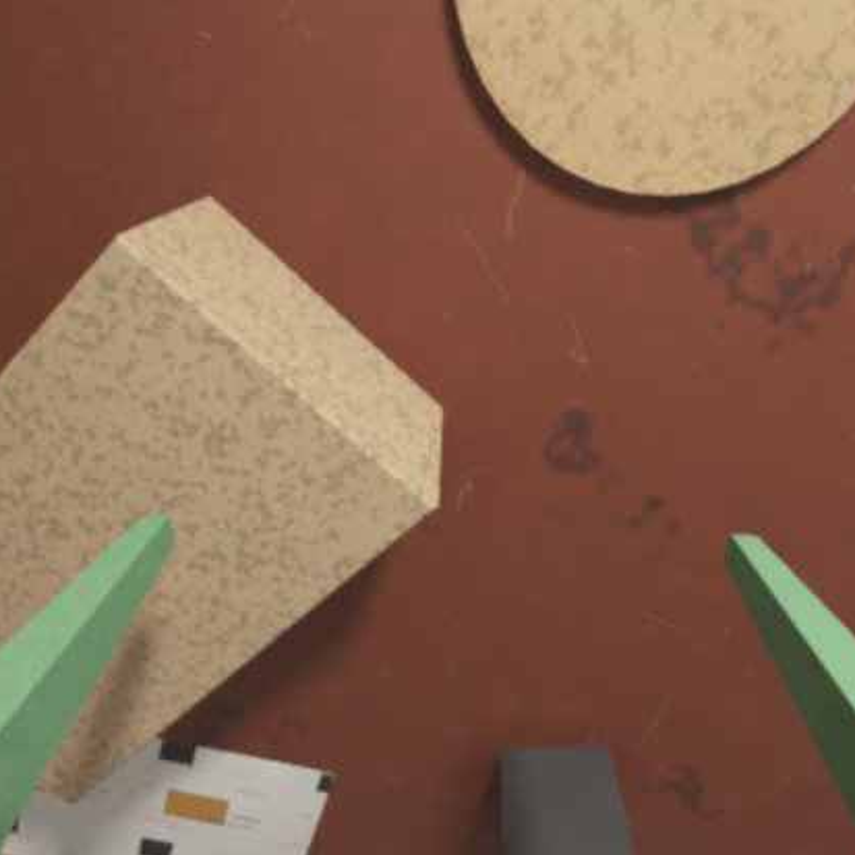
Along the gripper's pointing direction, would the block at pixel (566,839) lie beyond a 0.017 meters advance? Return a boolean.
True
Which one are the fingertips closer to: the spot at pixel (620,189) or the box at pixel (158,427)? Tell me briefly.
The box at pixel (158,427) is nearest.
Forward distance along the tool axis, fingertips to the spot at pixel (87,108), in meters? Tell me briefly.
Around 0.065 meters forward.
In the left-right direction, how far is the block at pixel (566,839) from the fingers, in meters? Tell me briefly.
About 0.034 meters right, I think.
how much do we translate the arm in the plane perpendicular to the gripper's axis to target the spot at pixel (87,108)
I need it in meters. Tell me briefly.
Go 0.083 meters left and 0.067 meters up.
